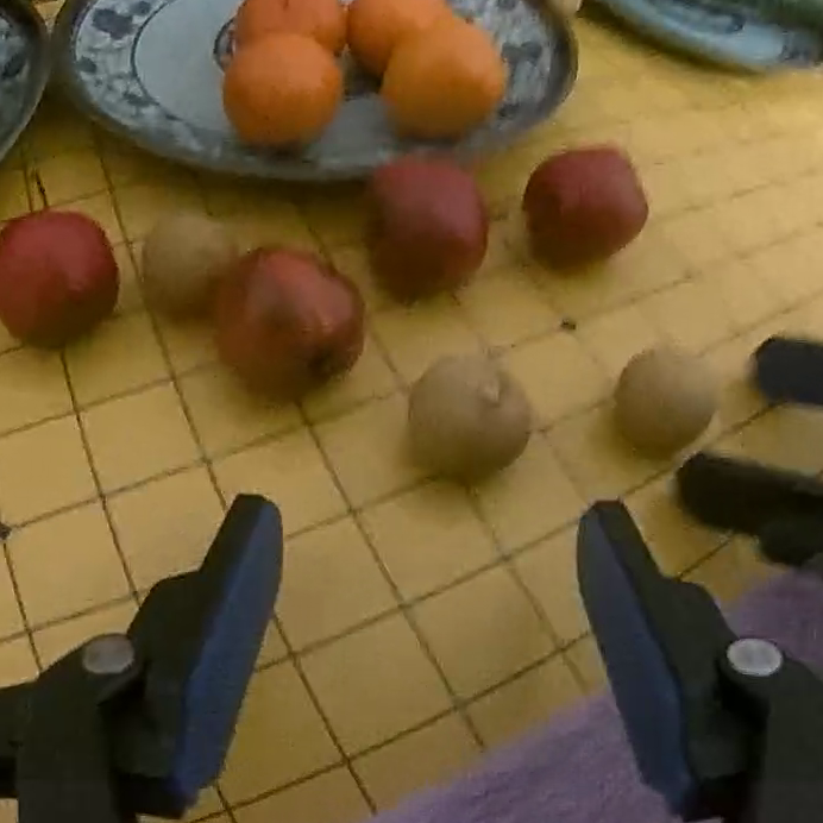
(1) Splitting the image down the middle and listing items per half, on which half's list, left or right, does the blue-patterned plate at (146, 29) not appear?
Solution: right
(2) If an object sitting exactly at the photo's centre swapped places with the blue-patterned plate at (146, 29), which way would the blue-patterned plate at (146, 29) move, left or right?
Solution: right
